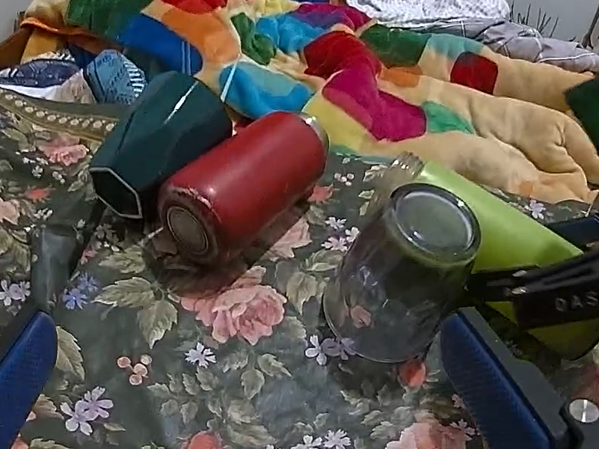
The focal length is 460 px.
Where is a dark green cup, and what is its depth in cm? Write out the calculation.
Pixel: (158, 141)
Edge pixels: (103, 201), (209, 88)
Size in pixels = √((209 − 103)² + (201 − 88)²) = 155 px
True size ≈ 10.0 cm
Depth = focal length × true size / size in pixels = 460 × 10.0 / 155 = 29.7 cm
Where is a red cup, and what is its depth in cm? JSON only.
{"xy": [248, 186], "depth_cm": 26.1}
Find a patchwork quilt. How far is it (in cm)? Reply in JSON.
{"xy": [286, 22], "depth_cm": 80.1}
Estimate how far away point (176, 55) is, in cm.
58.1
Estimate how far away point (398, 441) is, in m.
0.202
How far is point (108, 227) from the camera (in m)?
0.289
